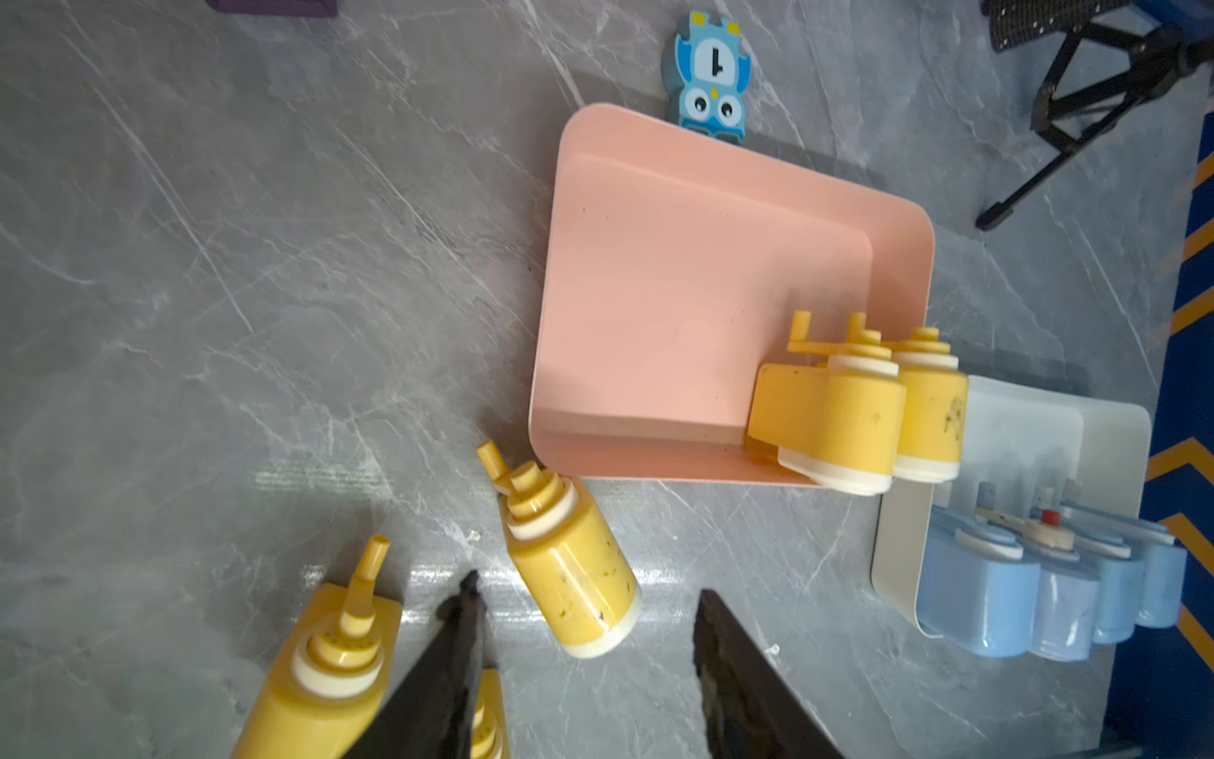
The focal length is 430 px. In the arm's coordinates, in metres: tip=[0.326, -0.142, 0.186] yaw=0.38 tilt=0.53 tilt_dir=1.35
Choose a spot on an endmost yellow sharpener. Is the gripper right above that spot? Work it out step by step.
Endmost yellow sharpener: at (563, 546)
Where the gripper would land: (523, 483)
Gap right in the image ~ 0.014 m
Gap up in the image ~ -0.023 m
Image right, in the arm's axes = (cos(yaw), sin(yaw)) = (cos(0.38), sin(0.38)) = (0.929, 0.371)
Image up, in the arm's axes = (-sin(yaw), cos(yaw)) = (-0.371, 0.929)
Move = gap right * image right + gap up * image up = 0.014 * (0.929, 0.371) + (-0.023) * (-0.371, 0.929) = (0.022, -0.016) m
New position = tip + move = (0.326, -0.142) + (0.022, -0.016) = (0.348, -0.158) m
Length of the move = sqrt(0.022**2 + (-0.016)**2) = 0.027 m
Lined up (within 0.02 m)? 0.027 >= 0.02, so no
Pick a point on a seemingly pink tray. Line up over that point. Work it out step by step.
Seemingly pink tray: at (702, 238)
Where the gripper would land: (523, 483)
Gap right in the image ~ 0.132 m
Gap up in the image ~ 0.127 m
Image right, in the arm's axes = (cos(yaw), sin(yaw)) = (cos(0.38), sin(0.38)) = (0.929, 0.371)
Image up, in the arm's axes = (-sin(yaw), cos(yaw)) = (-0.371, 0.929)
Move = gap right * image right + gap up * image up = 0.132 * (0.929, 0.371) + 0.127 * (-0.371, 0.929) = (0.076, 0.167) m
New position = tip + move = (0.326, -0.142) + (0.076, 0.167) = (0.402, 0.025) m
Length of the move = sqrt(0.076**2 + 0.167**2) = 0.183 m
Lined up before the move (within 0.02 m)? 0.183 >= 0.02, so no
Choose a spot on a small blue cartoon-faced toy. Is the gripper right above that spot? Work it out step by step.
Small blue cartoon-faced toy: at (705, 67)
Where the gripper would land: (523, 483)
Gap right in the image ~ 0.122 m
Gap up in the image ~ 0.220 m
Image right, in the arm's axes = (cos(yaw), sin(yaw)) = (cos(0.38), sin(0.38)) = (0.929, 0.371)
Image up, in the arm's axes = (-sin(yaw), cos(yaw)) = (-0.371, 0.929)
Move = gap right * image right + gap up * image up = 0.122 * (0.929, 0.371) + 0.220 * (-0.371, 0.929) = (0.032, 0.250) m
New position = tip + move = (0.326, -0.142) + (0.032, 0.250) = (0.358, 0.108) m
Length of the move = sqrt(0.032**2 + 0.250**2) = 0.252 m
Lined up (within 0.02 m)? 0.252 >= 0.02, so no
